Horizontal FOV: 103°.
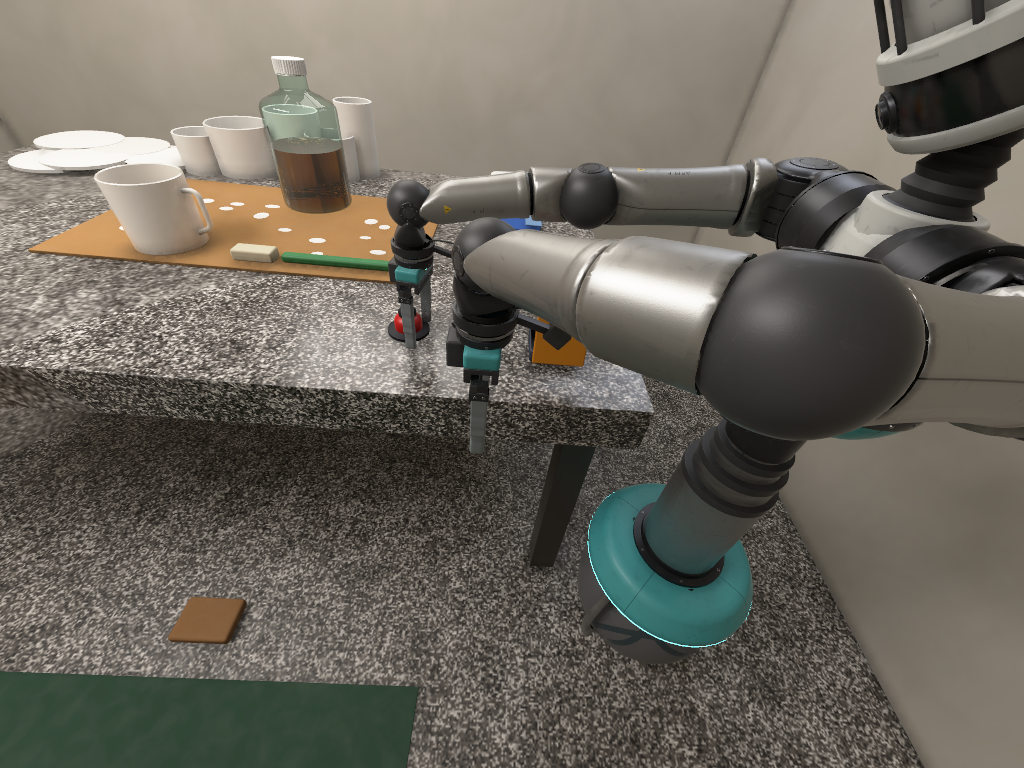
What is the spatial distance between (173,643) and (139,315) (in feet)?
2.679

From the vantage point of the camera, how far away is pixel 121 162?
1275 millimetres

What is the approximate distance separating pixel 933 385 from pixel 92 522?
179.8 cm

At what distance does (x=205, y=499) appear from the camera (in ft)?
4.212

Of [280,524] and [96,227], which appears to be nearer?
[96,227]

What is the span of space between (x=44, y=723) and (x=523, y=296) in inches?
55.48

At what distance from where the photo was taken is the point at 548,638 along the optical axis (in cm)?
108.3

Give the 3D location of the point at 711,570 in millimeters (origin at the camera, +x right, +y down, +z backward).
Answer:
(406, 380, -827)

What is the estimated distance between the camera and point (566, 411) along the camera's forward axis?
27.14 inches

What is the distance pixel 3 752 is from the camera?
0.835m

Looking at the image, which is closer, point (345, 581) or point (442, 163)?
point (345, 581)

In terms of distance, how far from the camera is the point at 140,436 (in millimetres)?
1434

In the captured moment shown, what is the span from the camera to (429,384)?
0.691 meters

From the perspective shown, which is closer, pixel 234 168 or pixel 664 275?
pixel 664 275

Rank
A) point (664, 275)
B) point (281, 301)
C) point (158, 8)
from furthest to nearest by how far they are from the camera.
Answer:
point (158, 8) > point (281, 301) > point (664, 275)

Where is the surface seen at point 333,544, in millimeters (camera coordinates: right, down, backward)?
(-534, 480, -1216)

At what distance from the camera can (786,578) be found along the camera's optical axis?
49.79 inches

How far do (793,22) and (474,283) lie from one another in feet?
7.041

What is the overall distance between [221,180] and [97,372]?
94.8cm

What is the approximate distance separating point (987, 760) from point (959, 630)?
239 millimetres

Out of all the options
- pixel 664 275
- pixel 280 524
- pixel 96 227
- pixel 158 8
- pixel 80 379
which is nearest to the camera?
pixel 664 275

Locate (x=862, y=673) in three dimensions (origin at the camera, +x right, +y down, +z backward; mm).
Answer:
(939, 776, -1089)

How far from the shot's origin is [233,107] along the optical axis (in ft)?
6.211
